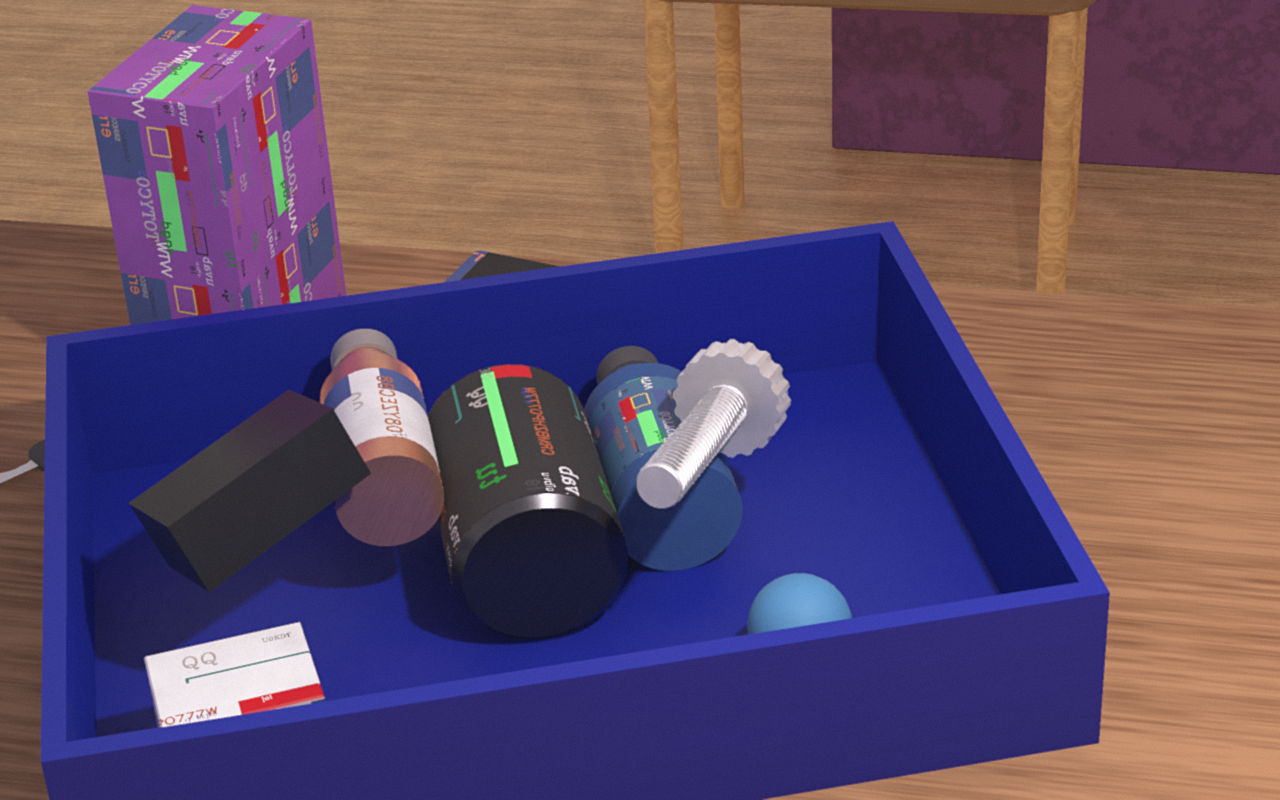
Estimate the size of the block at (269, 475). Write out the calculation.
Real size ≈ 9.0 cm
Opposite edges: (161, 553), (342, 424)
Size in the image = √((342 − 161)² + (553 − 424)²) = 222 px
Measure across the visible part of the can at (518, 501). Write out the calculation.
Real size ≈ 7.2 cm
Opposite edges: (439, 524), (605, 478)
Size in the image = √((605 − 439)² + (524 − 478)²) = 172 px
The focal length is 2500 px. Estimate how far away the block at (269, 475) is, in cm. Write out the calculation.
Depth = focal length × real size ÷ size in the image = 2500 × 9.0 ÷ 222 = 101.4 cm
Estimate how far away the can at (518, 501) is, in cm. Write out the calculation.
Depth = focal length × real size ÷ size in the image = 2500 × 7.2 ÷ 172 = 104.7 cm
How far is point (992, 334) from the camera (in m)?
1.248
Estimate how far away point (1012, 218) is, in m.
2.848
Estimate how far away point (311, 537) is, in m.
1.125
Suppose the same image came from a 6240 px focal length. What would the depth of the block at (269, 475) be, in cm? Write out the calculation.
Depth = focal length × real size ÷ size in the image = 6240 × 9.0 ÷ 222 = 253.0 cm
